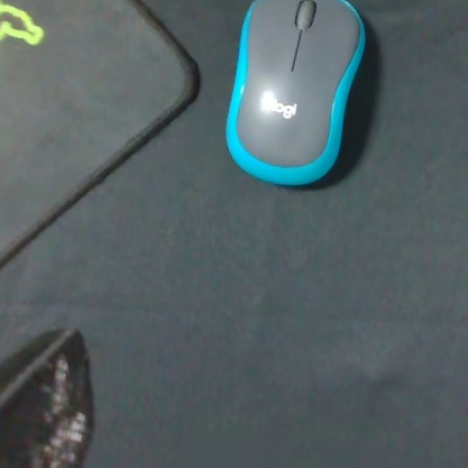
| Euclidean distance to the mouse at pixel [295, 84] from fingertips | 20.5 centimeters |
